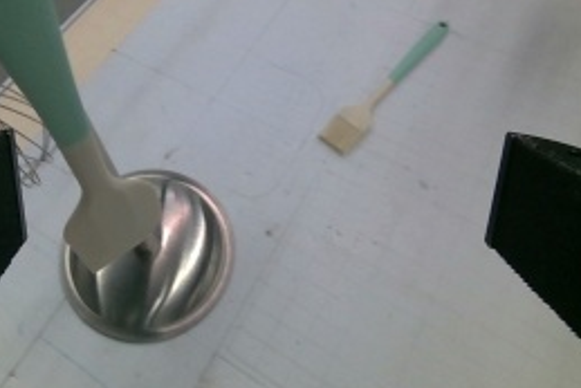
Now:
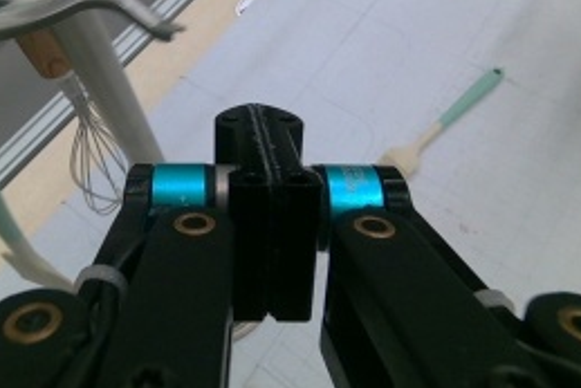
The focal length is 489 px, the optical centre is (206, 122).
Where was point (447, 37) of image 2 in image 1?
out of view
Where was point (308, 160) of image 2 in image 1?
[255, 126]
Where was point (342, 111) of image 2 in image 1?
[288, 74]
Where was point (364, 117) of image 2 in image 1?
[312, 79]
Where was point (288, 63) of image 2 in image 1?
[228, 29]
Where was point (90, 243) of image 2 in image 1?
hidden
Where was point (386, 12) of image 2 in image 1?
out of view
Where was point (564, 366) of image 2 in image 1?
on the gripper
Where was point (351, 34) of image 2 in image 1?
out of view
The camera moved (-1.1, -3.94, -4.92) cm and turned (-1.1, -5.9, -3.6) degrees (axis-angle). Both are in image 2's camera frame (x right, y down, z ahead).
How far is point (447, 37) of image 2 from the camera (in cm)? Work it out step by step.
Same point in image 1: out of view, so can't triangulate
Estimated depth ~ 57.2 cm
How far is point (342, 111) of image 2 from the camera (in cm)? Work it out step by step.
Same point in image 1: (288, 74)
Lens distortion: small
Corrected for the turn = (288, 74) rotated by (1.1, 5.9, 3.6) degrees = (344, 70)
Disparity in y = 70 - 111 = -41 px
Pixels from centre = 70 - 122 = -52 px
Depth = (focal length * move down - pixels from centre * move ahead) / disparity = (489 * (-3.94) - (-52) * (-4.92)) / (-41) = (-1926.66 - 255.84) / (-41) = -2182.5 / (-41) = 53.2 cm
